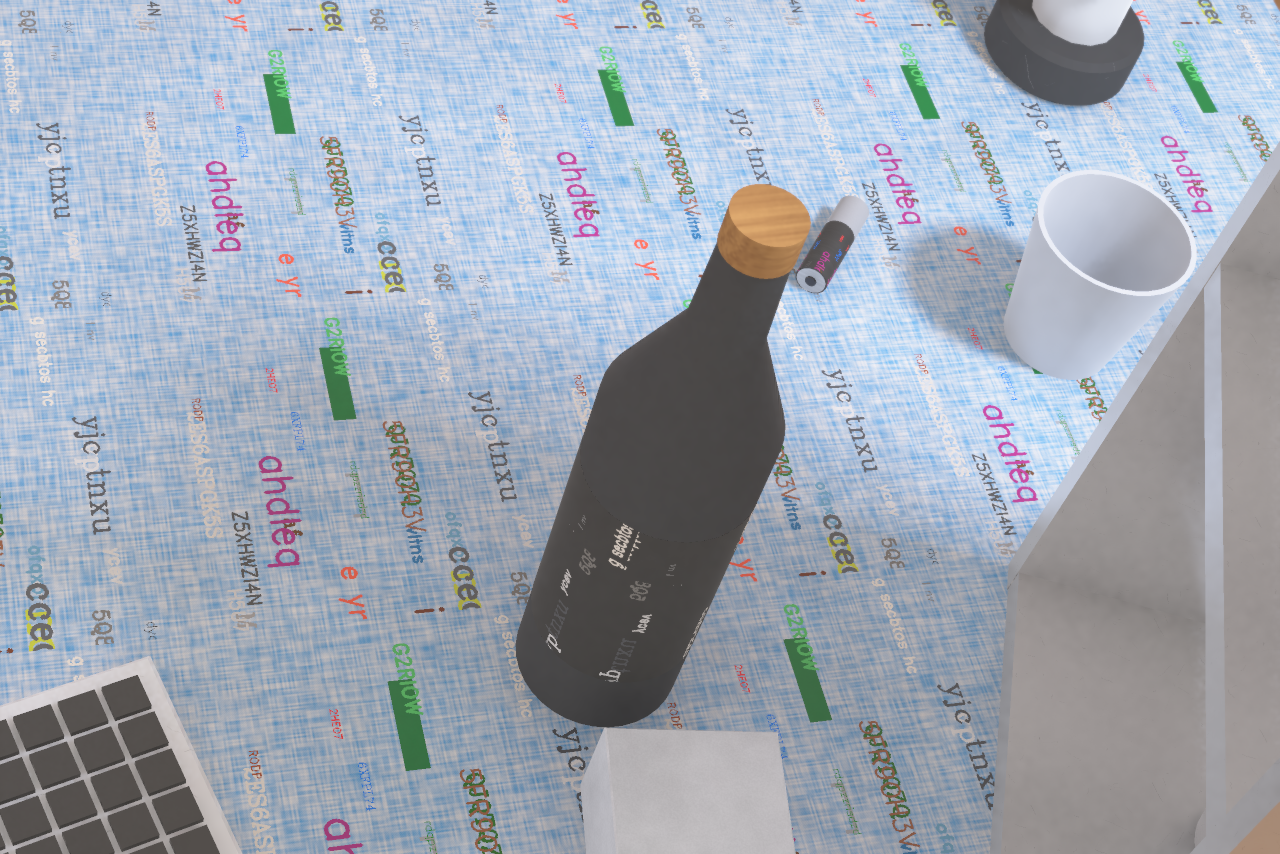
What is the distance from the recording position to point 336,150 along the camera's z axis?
3.765 ft

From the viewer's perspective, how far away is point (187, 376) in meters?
1.036

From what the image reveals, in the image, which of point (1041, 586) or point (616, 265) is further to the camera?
point (616, 265)

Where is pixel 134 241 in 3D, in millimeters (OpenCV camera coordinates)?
(-254, -93, 1080)

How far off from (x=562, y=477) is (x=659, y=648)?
153 millimetres

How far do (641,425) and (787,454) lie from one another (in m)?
0.279

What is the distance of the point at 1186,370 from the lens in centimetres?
92.9

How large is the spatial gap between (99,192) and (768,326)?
0.448 m

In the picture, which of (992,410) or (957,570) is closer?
(957,570)

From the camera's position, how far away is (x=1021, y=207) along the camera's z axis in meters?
1.240

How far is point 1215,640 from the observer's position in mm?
768

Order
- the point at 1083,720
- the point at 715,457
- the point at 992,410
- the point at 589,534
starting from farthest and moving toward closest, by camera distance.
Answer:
1. the point at 992,410
2. the point at 1083,720
3. the point at 589,534
4. the point at 715,457

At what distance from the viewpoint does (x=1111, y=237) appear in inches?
45.89

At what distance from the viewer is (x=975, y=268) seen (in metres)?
1.201

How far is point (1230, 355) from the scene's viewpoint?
0.847 m

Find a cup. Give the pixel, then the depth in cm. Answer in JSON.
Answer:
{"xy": [1108, 249], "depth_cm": 117.0}

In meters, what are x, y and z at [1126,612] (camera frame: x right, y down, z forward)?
(0.239, 0.091, 1.056)

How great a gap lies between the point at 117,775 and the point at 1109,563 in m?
0.474
